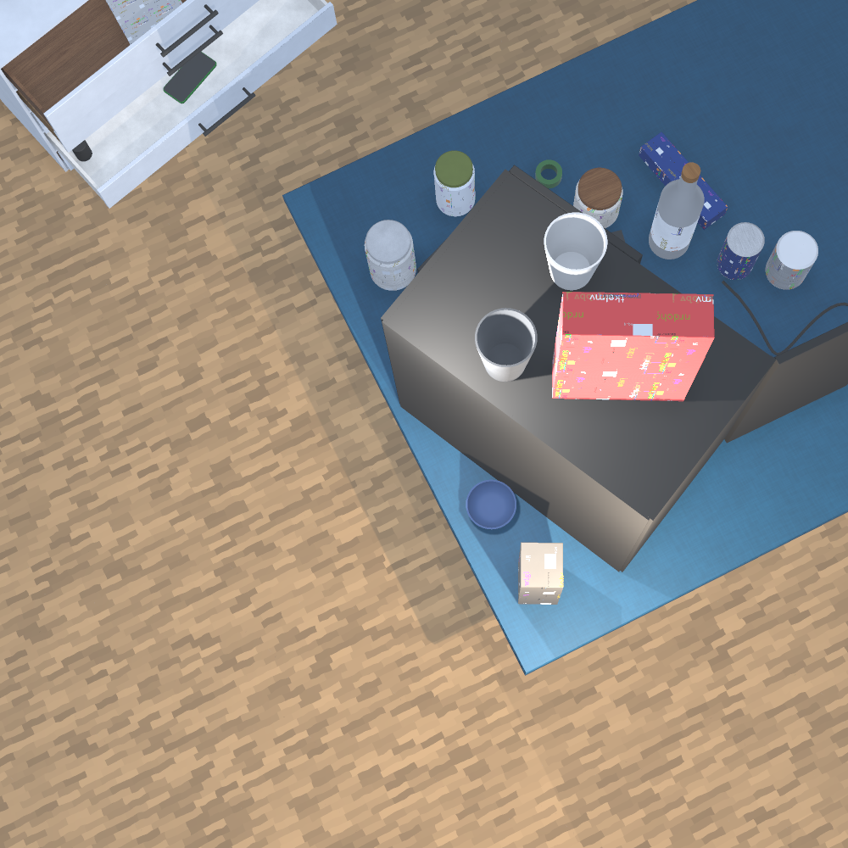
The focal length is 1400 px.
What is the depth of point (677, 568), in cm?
246.3
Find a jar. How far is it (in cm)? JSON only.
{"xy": [454, 183], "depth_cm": 251.8}
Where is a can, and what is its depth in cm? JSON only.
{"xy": [740, 250], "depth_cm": 248.1}
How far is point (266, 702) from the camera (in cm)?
322.6
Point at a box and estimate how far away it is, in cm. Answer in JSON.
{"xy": [540, 573], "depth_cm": 226.6}
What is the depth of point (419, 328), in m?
2.101
